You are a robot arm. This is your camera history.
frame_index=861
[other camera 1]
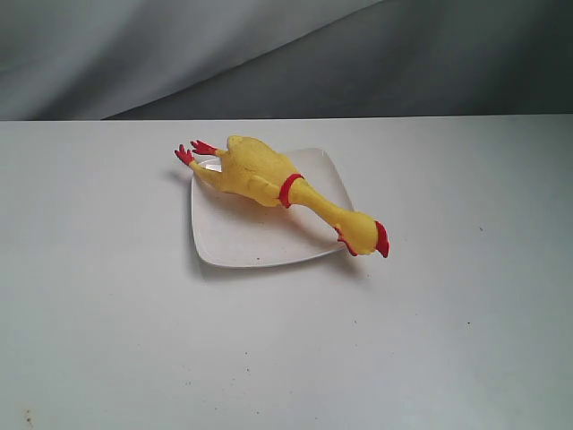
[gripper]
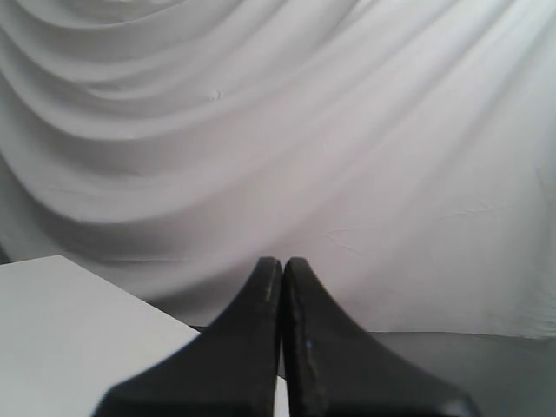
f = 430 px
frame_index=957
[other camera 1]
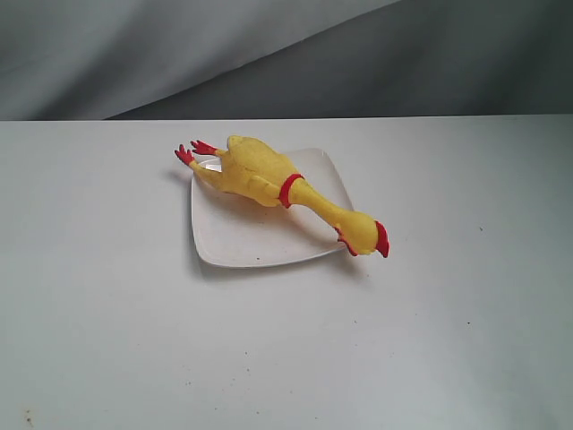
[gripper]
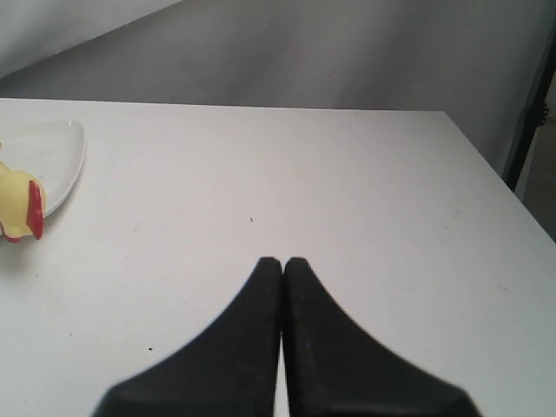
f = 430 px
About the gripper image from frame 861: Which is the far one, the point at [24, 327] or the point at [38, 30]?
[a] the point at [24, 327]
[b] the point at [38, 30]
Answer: b
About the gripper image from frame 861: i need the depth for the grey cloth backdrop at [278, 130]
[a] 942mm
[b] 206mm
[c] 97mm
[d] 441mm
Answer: a
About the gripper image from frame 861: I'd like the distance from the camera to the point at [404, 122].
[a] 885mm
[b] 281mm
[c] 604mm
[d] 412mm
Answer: a
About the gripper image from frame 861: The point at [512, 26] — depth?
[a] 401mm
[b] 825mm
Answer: b
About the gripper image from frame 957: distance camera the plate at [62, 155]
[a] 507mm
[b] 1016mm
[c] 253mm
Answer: a
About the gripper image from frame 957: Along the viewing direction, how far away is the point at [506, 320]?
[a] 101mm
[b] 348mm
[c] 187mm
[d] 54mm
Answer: b
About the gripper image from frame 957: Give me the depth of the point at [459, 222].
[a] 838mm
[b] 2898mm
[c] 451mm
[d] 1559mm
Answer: c
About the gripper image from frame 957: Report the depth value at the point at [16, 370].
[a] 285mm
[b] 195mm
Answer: a
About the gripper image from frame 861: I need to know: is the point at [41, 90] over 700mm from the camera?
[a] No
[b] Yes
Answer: b
